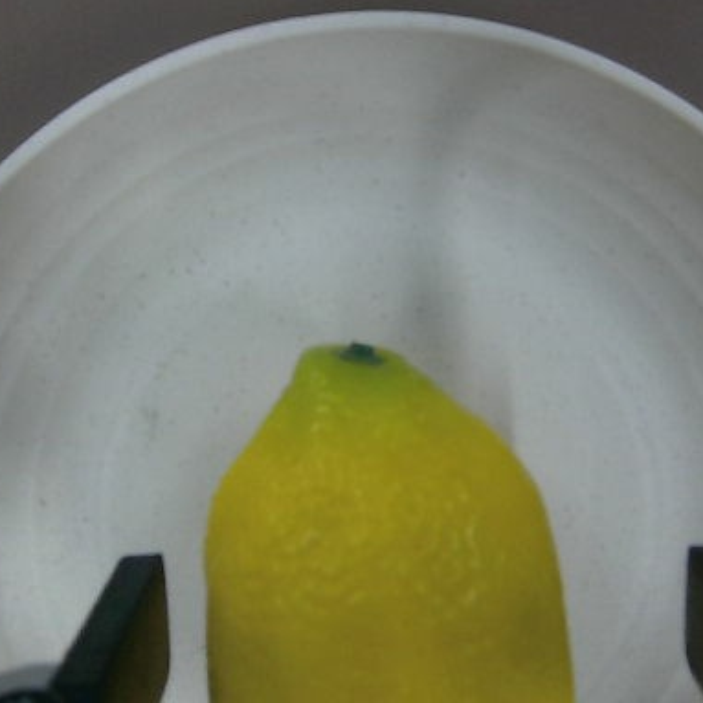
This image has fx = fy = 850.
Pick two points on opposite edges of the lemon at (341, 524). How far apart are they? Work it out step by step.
Physical size: about 5.2 cm
Edge pixels: (210, 524), (547, 524)
Apparent size = 547 - 210 = 337 px
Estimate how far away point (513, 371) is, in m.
0.174
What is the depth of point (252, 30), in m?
0.149
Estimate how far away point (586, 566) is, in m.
0.177
